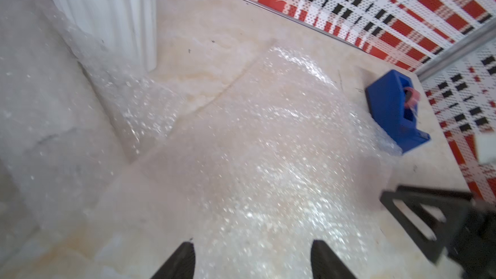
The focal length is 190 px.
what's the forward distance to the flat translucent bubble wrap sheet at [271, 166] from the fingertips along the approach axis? 16.2 cm
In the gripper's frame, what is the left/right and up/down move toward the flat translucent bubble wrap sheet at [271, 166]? right 2.9 cm, down 6.0 cm
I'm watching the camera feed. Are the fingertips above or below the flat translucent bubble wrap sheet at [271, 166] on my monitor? below
